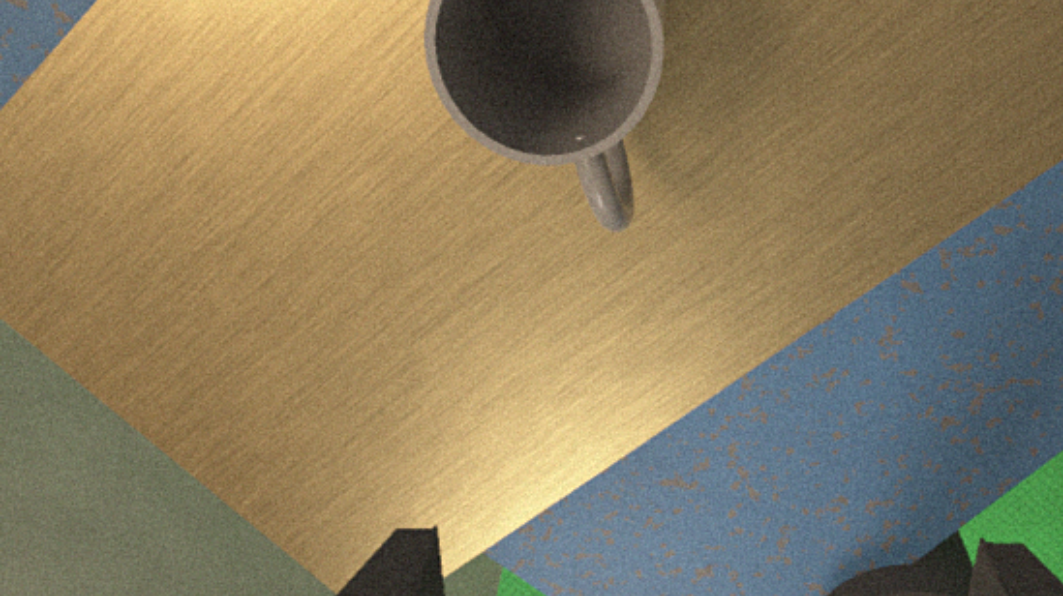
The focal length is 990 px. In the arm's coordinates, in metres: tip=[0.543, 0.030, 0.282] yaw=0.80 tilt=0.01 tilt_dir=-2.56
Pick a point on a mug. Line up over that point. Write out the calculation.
Mug: at (552, 43)
Spot straight below the gripper: (686, 151)
Error right in the image ~ -0.050 m
Error up in the image ~ 0.040 m
Image right, in the arm's axes = (cos(yaw), sin(yaw)) = (cos(0.80), sin(0.80)) = (0.697, 0.717)
Image up, in the arm's axes = (-sin(yaw), cos(yaw)) = (-0.717, 0.697)
Move = error right * image right + error up * image up = -0.050 * (0.697, 0.717) + 0.040 * (-0.717, 0.697) = (-0.064, -0.008) m
Target = tip + move = (0.543, 0.030) + (-0.064, -0.008) = (0.479, 0.022) m
Length of the move = sqrt((-0.064)**2 + (-0.008)**2) = 0.064 m
Lined up already (within 0.02 m)? 0.064 >= 0.02, so no
